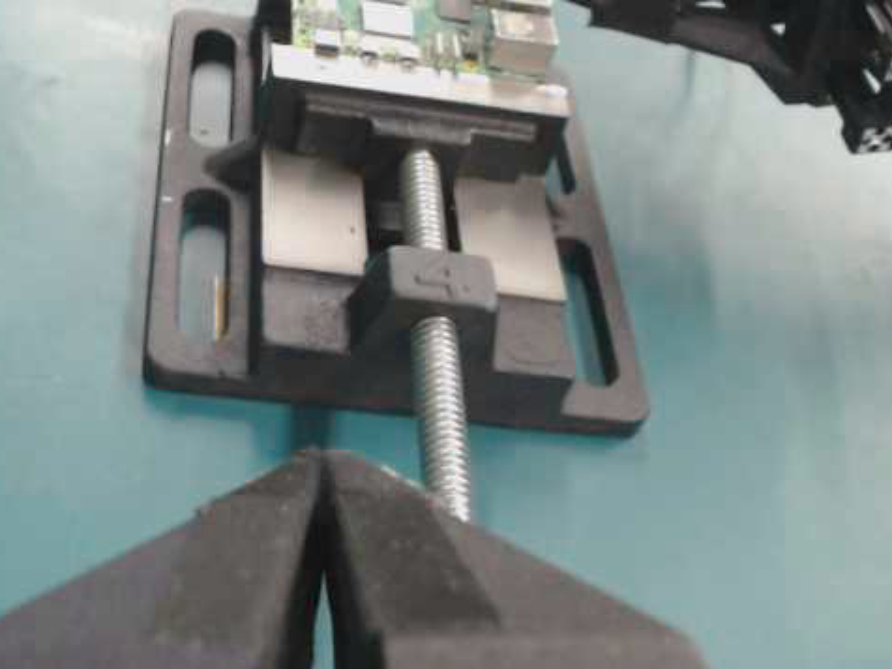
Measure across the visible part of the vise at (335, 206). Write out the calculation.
Actual span ≈ 16.7 cm
Edge pixels: (156, 191), (606, 230)
Span in pixels = √((606 - 156)² + (230 - 191)²) = 452 px
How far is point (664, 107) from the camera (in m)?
0.521
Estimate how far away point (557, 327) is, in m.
0.385
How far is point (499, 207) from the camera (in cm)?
41.0
